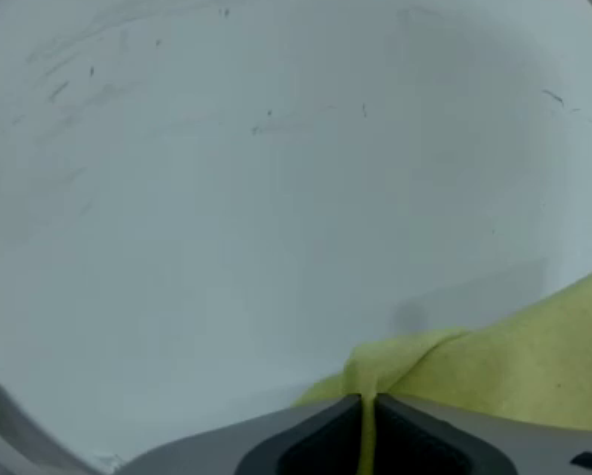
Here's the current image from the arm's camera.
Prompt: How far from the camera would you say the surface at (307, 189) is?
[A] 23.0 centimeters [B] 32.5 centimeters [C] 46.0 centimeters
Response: A

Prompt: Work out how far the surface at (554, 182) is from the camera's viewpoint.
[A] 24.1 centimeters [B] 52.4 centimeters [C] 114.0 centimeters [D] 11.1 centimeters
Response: A

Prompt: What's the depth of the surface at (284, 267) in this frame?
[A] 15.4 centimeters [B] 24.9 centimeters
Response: B

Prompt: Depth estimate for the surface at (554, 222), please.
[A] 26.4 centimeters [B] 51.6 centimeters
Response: A

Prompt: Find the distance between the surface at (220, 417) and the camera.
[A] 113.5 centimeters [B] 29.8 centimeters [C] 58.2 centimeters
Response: B

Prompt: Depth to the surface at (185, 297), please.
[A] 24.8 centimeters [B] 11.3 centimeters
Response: A

